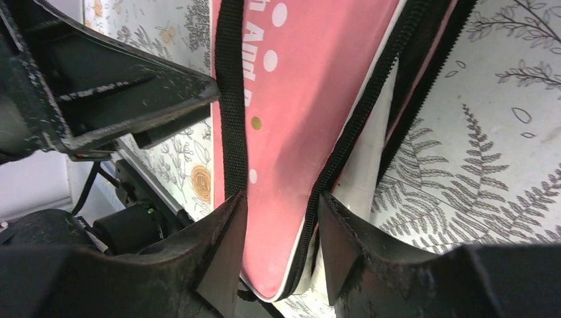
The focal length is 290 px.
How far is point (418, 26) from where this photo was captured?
0.120 m

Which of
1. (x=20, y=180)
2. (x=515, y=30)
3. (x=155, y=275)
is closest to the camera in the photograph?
(x=155, y=275)

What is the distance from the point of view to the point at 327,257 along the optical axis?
11.7 cm

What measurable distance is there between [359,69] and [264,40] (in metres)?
0.059

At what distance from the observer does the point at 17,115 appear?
160 mm

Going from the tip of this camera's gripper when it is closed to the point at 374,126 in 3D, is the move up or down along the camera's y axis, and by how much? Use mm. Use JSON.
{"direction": "up", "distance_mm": 35}

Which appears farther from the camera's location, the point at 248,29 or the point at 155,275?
the point at 248,29

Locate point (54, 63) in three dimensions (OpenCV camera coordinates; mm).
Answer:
(-121, -52, 149)

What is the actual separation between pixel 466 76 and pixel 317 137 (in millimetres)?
75

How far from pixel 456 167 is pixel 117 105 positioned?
18.4 cm

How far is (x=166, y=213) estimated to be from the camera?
13.29 inches

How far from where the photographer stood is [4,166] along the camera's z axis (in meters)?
0.487

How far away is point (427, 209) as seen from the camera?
0.521 feet

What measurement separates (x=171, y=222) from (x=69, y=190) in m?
0.411

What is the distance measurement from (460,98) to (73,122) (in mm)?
194

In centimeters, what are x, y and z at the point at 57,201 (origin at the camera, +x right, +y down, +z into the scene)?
(-46.9, 8.2, 58.9)

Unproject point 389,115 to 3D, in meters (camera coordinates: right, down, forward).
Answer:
(0.053, -0.023, 0.143)

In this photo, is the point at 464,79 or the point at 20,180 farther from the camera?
the point at 20,180

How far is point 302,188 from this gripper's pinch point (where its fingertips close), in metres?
0.017

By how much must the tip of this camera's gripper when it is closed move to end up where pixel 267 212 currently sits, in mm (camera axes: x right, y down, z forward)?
(-9, 14, 35)

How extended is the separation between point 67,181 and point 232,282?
2.084ft

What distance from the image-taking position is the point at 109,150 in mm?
188

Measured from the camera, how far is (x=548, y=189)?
4.91 inches

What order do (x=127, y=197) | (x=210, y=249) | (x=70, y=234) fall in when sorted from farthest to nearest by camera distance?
(x=127, y=197)
(x=70, y=234)
(x=210, y=249)

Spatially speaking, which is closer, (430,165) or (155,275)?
(155,275)

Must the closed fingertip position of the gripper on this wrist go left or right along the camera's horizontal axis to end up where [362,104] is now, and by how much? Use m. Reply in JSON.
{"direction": "right", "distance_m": 0.036}

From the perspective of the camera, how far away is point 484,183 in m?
0.139
